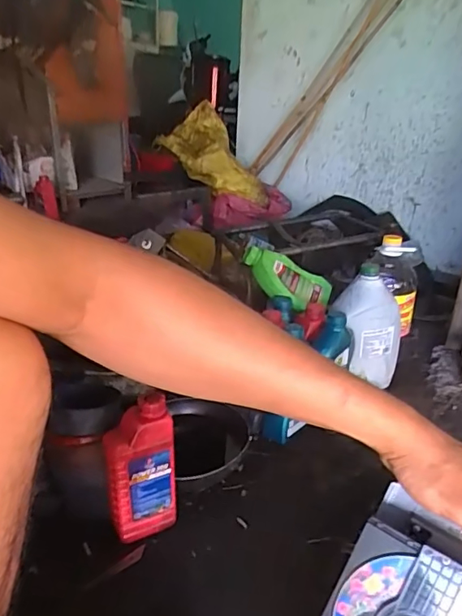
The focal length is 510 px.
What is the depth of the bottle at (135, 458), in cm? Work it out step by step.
Edge pixels: (139, 397), (153, 535)
Physical size ≈ 22.0 cm
Size in pixels = √((153 − 139)² + (535 − 397)²) = 139 px
Distance = focal length × physical size / size in pixels = 510 × 22.0 / 139 = 80.7 cm
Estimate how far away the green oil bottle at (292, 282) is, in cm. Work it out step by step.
Edge pixels: (243, 257), (327, 305)
Physical size ≈ 23.6 cm
Size in pixels = √((327 − 243)² + (305 − 257)²) = 97 px
Distance = focal length × physical size / size in pixels = 510 × 23.6 / 97 = 124.1 cm
